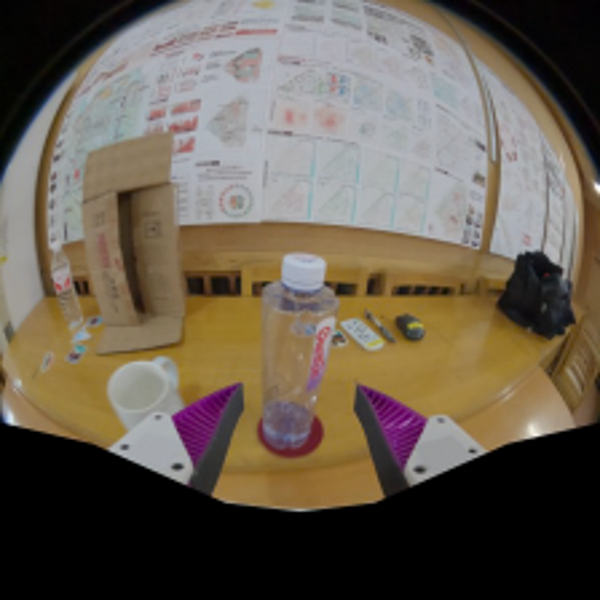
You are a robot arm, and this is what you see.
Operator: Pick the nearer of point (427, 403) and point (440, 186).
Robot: For point (427, 403) versus point (440, 186), closer to the camera is point (427, 403).
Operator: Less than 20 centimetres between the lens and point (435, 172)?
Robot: No
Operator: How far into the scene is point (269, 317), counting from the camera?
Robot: The range from the camera to point (269, 317) is 17.9 centimetres.
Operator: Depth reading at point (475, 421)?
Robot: The camera is separated from point (475, 421) by 31.9 centimetres.
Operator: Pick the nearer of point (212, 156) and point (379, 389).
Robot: The nearer to the camera, of point (212, 156) and point (379, 389), is point (379, 389).
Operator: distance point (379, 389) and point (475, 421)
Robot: From point (379, 389) to point (475, 421) it is 24.8 centimetres.
